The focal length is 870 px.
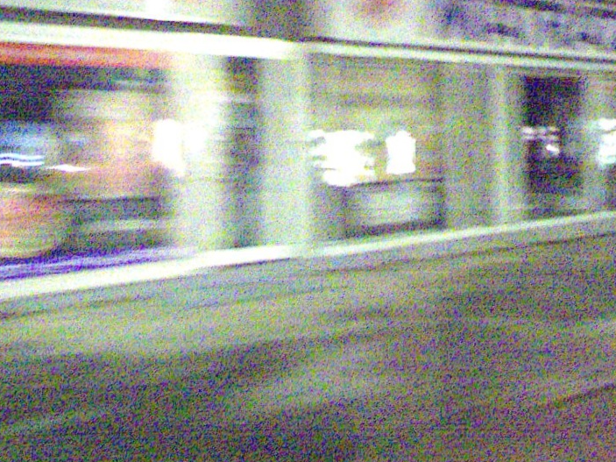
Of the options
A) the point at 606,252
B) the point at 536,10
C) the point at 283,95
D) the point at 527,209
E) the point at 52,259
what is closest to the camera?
the point at 52,259

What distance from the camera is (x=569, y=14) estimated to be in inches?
433

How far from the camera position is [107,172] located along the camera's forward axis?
7639 mm

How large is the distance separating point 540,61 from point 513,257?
280 centimetres

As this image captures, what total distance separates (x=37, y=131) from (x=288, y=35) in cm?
327

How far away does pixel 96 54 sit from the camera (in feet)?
24.6

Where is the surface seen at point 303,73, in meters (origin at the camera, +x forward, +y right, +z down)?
(8.72, -0.05, -1.53)

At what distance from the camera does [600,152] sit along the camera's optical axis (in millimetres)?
12029

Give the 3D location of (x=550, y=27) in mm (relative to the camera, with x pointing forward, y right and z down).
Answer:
(10800, 3135, -2510)

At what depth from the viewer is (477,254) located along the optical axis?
9856 mm

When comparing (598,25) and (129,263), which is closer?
(129,263)

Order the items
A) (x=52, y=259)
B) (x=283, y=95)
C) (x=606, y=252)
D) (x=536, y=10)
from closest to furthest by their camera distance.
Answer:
1. (x=52, y=259)
2. (x=283, y=95)
3. (x=606, y=252)
4. (x=536, y=10)

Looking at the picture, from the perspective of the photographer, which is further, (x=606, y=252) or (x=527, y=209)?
(x=527, y=209)

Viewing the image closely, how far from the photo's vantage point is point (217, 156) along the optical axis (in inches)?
387

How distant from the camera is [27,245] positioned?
24.1 feet

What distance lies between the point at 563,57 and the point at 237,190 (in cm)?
485

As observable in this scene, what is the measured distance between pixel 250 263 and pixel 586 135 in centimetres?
567

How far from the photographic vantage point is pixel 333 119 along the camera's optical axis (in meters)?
9.17

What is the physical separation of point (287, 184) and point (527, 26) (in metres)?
4.00

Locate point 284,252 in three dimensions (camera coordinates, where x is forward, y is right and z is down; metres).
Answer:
(8.65, -0.22, 0.19)

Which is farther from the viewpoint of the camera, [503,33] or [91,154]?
[503,33]

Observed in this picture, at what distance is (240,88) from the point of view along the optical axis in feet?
27.3

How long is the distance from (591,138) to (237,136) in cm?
522
